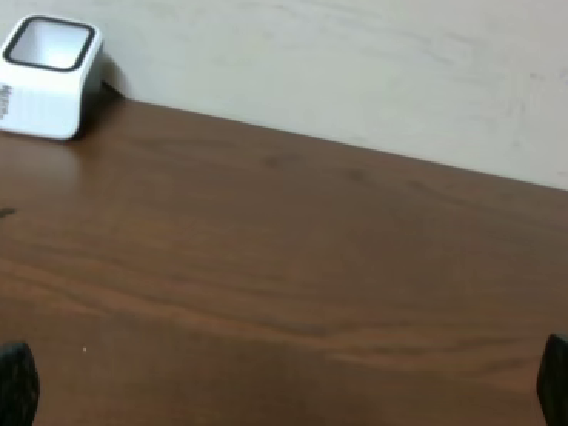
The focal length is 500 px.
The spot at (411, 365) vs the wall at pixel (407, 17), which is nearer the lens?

the spot at (411, 365)

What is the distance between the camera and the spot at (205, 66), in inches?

22.8 inches

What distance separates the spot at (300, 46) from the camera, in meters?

0.563 meters

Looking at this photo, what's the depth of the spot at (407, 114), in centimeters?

59.9 centimeters

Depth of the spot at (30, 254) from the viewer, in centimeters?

34.4 centimeters

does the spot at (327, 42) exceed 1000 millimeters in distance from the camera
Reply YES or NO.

NO

